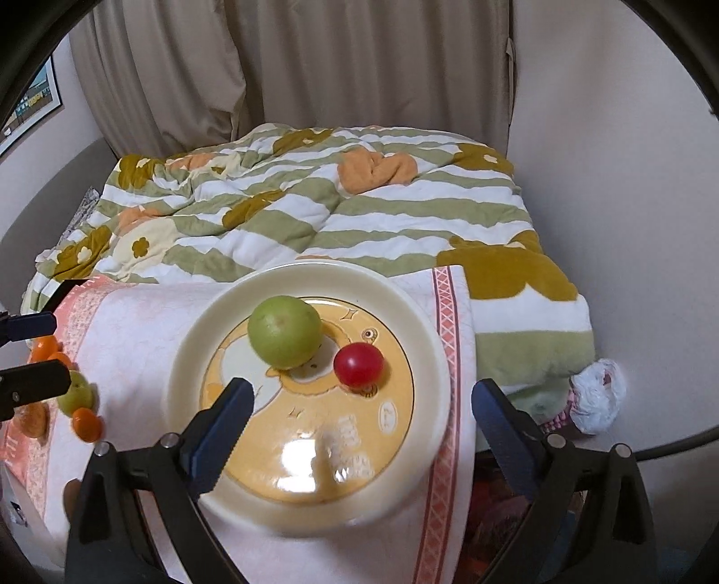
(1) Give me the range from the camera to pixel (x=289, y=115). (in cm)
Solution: 102.1 centimetres
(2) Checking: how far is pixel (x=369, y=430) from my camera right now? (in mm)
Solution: 165 millimetres
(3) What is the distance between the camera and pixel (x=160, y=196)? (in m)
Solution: 0.742 metres
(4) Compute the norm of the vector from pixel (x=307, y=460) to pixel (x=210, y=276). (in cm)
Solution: 43.3 centimetres
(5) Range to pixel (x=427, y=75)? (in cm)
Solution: 81.3 centimetres
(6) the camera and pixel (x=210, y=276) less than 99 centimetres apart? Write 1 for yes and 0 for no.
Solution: 1
